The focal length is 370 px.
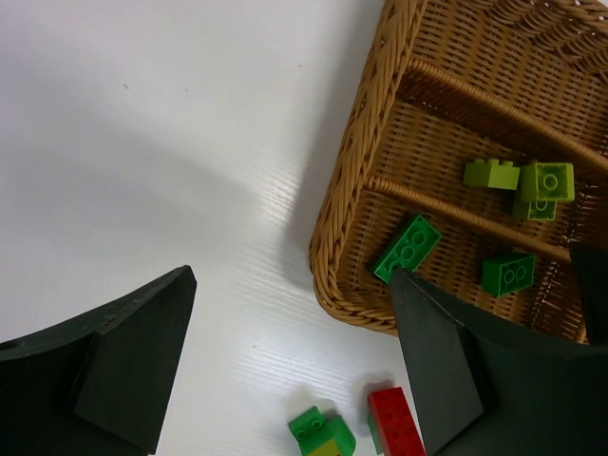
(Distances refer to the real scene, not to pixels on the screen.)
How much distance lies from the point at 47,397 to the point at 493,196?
37.2cm

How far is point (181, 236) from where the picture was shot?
0.969 feet

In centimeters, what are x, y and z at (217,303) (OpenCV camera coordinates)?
(-7.6, 6.3, 31.2)

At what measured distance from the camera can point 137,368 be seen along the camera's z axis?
10.0 cm

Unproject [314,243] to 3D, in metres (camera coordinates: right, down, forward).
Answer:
(0.006, 0.012, 0.296)

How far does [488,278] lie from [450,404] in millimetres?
293

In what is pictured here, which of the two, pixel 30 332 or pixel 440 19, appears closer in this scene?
pixel 30 332

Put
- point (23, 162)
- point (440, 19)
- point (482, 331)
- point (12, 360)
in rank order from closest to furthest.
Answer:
1. point (12, 360)
2. point (482, 331)
3. point (23, 162)
4. point (440, 19)

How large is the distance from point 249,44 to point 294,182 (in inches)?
4.41

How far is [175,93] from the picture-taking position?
27.7 cm

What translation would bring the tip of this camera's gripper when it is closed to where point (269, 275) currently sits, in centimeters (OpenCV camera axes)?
(-2.6, 2.1, 17.0)

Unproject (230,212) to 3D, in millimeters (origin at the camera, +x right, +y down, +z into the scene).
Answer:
(-63, -13, 302)

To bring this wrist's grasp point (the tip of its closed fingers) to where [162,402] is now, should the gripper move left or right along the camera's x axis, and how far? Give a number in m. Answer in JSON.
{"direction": "left", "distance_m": 0.040}

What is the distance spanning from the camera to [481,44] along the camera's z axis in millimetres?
326

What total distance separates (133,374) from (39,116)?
24.4cm

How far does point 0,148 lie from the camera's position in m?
0.256

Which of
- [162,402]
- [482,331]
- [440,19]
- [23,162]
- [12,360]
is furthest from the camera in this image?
[440,19]

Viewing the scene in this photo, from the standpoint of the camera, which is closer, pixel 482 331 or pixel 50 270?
pixel 482 331

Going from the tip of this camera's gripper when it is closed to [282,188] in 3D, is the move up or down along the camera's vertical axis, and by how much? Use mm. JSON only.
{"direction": "up", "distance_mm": 51}

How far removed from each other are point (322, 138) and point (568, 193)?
21.6 centimetres

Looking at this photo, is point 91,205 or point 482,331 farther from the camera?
point 91,205

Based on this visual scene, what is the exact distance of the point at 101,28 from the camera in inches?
10.18

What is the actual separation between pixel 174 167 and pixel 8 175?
112 mm

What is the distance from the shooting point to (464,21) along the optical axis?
0.317 metres

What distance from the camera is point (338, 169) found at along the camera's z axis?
0.293 meters

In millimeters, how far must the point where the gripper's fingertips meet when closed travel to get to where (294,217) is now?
169

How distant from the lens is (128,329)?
0.312 ft
